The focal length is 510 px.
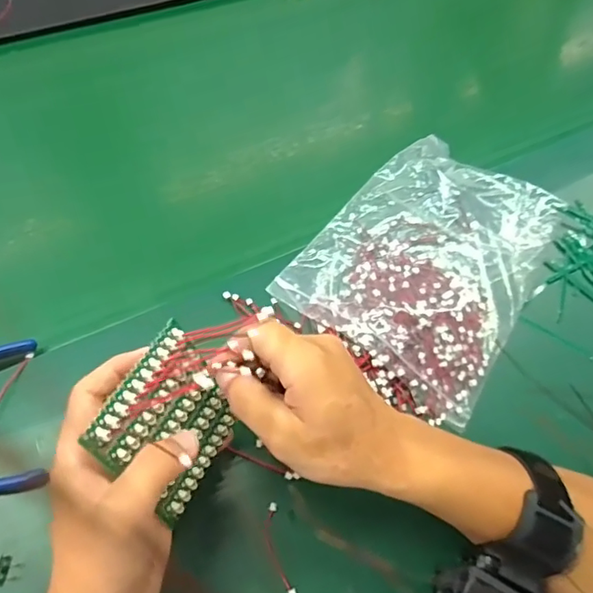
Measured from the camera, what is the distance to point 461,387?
1.252 ft

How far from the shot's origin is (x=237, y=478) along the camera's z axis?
343 millimetres

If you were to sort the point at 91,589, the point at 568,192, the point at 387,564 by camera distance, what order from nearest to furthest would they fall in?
the point at 91,589
the point at 387,564
the point at 568,192

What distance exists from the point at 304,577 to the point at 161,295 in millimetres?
719

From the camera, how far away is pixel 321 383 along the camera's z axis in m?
0.27

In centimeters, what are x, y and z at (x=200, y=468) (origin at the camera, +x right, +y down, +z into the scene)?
(-5.7, 10.3, 30.6)

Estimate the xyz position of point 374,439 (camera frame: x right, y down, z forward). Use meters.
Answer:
(0.042, 0.077, 0.276)

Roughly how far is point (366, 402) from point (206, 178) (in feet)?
2.18

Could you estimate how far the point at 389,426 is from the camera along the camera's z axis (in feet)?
0.93

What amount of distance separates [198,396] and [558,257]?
33.5cm

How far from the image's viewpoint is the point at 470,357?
38.8cm

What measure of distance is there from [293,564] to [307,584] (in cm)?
1.4

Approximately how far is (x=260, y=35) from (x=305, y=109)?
11.0 cm

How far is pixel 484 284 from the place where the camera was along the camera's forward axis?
1.404ft

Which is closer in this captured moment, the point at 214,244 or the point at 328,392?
the point at 328,392

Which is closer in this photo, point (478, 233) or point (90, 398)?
point (90, 398)

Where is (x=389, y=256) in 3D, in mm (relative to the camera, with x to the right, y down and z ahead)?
(77, -33, 422)

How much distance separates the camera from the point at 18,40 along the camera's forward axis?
0.59 m

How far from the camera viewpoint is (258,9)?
651 millimetres

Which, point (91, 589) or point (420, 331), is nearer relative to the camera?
point (91, 589)

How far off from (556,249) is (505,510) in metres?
0.27

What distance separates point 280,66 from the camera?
68.6 cm

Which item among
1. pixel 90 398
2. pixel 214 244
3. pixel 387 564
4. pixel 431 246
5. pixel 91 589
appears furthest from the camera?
pixel 214 244
